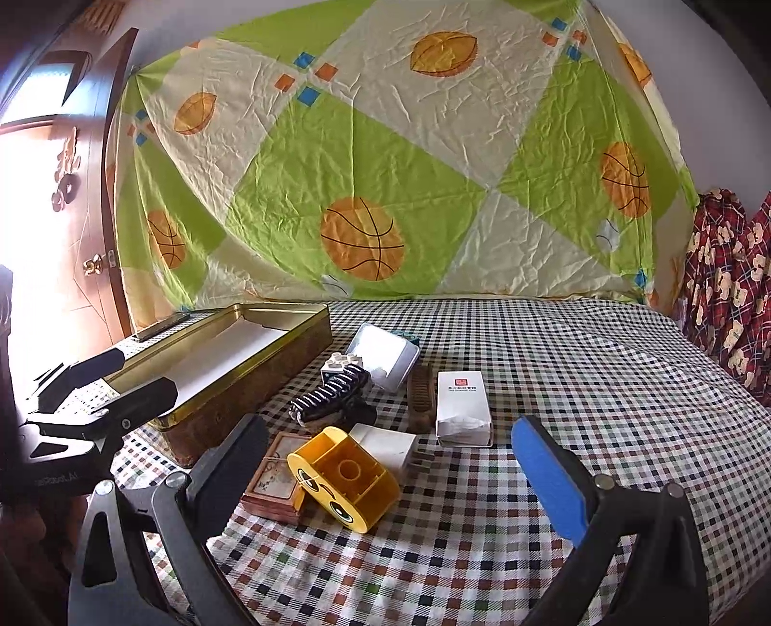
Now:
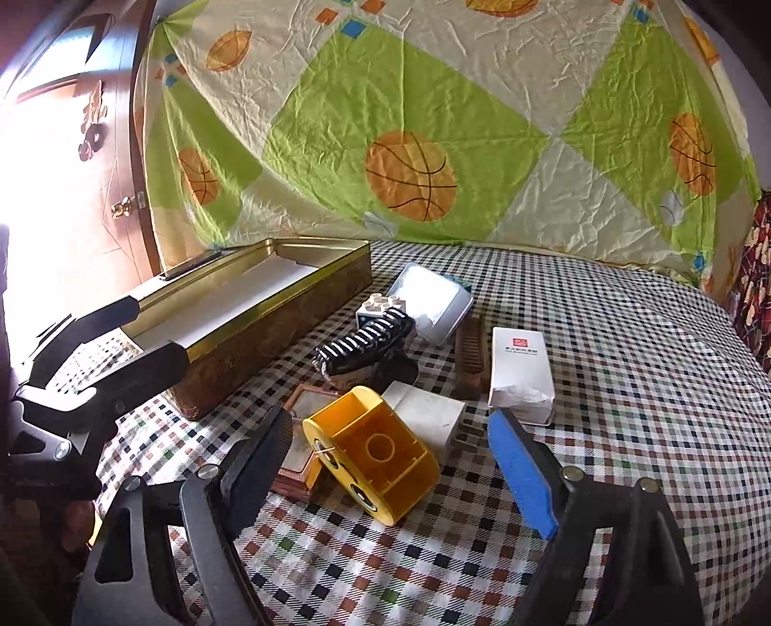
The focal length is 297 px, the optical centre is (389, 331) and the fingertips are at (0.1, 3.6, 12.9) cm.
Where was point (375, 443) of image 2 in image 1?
[345, 467]
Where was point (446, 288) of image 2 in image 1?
[396, 343]
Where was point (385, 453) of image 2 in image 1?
[353, 474]
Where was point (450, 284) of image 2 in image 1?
[399, 339]
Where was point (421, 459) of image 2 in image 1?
[382, 476]
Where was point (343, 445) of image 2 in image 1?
[321, 470]
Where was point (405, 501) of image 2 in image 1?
[375, 513]
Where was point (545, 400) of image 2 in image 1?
[483, 425]
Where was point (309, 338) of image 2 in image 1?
[282, 394]
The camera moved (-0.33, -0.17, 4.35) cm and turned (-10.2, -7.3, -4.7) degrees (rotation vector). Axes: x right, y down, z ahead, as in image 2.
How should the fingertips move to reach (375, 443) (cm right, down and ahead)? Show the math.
Match in image 1: (345, 467)
Lens distortion: too large to triangulate
Depth ≈ 11.6 cm
Right of the camera ≈ -0.6 cm
Down from the camera ≈ 4.6 cm
Offset = (right, down, depth) - fingertips = (-0.6, 4.6, 11.6) - (0.1, 3.6, 12.9) = (-0.7, 1.0, -1.3) cm
Would closing now pinch that exact spot? yes
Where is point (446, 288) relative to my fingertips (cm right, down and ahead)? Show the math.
Match in image 1: (396, 343)
Lens distortion: too large to triangulate
Depth ≈ 24.5 cm
Right of the camera ≈ 4.9 cm
Down from the camera ≈ -3.6 cm
Offset = (right, down, depth) - fingertips = (4.9, -3.6, 24.5) - (0.1, 3.6, 12.9) = (4.8, -7.2, 11.6) cm
Would closing now pinch that exact spot? no
